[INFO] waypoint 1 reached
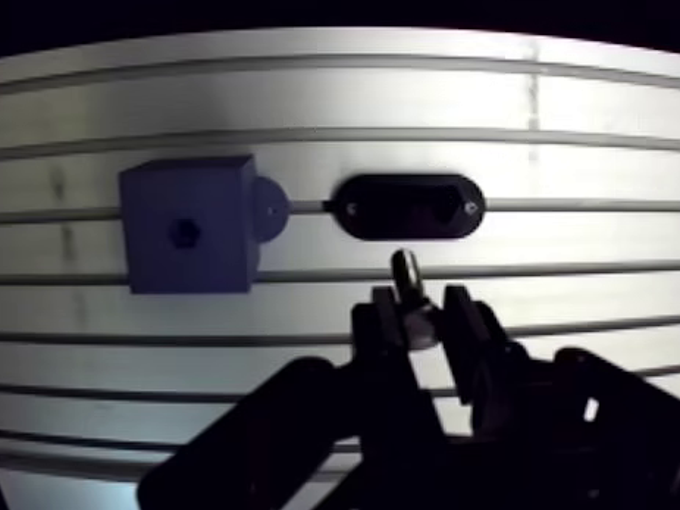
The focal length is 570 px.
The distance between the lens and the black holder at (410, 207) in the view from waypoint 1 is 0.379m.
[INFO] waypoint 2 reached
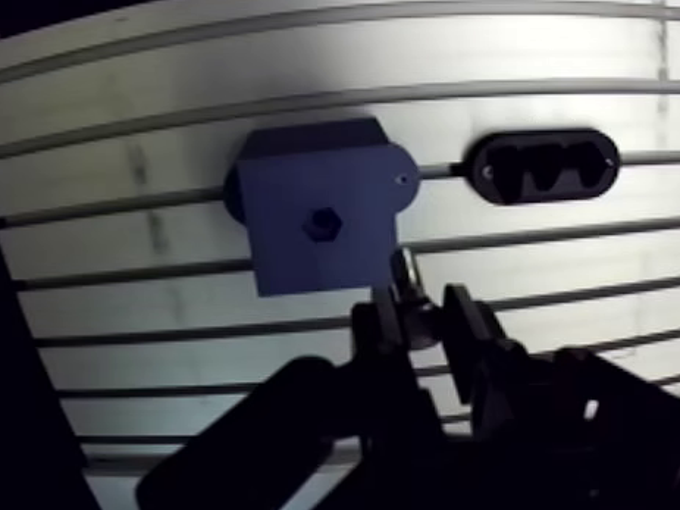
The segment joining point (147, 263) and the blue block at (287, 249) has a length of 0.129m.
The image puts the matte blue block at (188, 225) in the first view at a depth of 0.324m.
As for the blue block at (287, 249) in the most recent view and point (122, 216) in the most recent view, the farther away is point (122, 216) in the most recent view.
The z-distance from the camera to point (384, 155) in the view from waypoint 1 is 0.382m.
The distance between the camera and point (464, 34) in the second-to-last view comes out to 0.361m.
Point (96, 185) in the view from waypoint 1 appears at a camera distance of 0.377m.
